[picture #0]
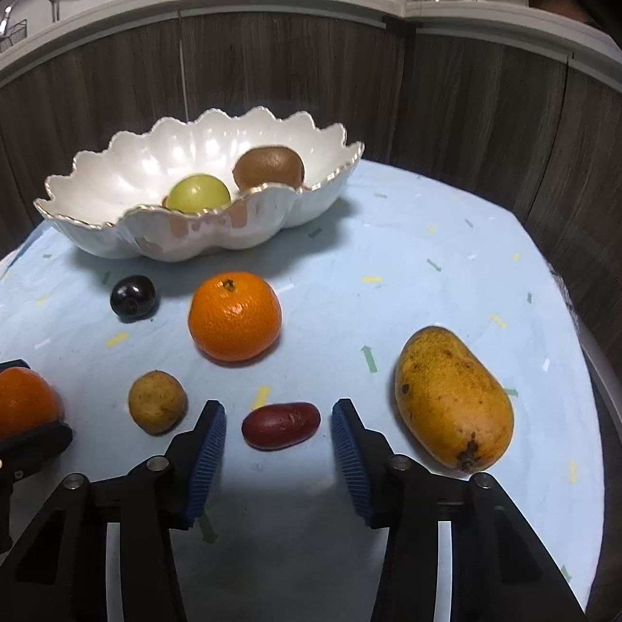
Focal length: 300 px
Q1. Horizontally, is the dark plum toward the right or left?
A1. left

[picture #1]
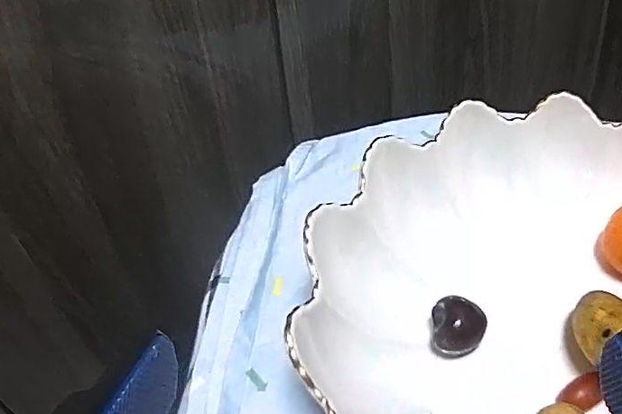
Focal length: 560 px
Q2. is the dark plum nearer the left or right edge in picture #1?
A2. right

